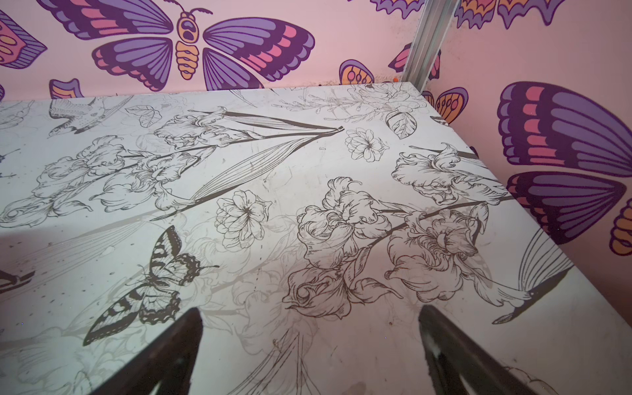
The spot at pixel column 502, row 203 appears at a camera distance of 24.3 centimeters.
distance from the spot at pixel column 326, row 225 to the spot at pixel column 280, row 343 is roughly 10.0 centimeters
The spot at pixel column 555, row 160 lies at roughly 24.4 centimeters from the camera.
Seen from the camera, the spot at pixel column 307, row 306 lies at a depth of 17.1 centimeters.
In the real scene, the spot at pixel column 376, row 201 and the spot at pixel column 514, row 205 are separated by 15.2 centimeters, point to point.
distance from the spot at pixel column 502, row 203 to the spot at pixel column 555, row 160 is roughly 7.4 centimeters
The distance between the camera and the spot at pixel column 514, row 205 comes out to 24.2 centimeters.
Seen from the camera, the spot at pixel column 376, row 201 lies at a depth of 23.9 centimeters.
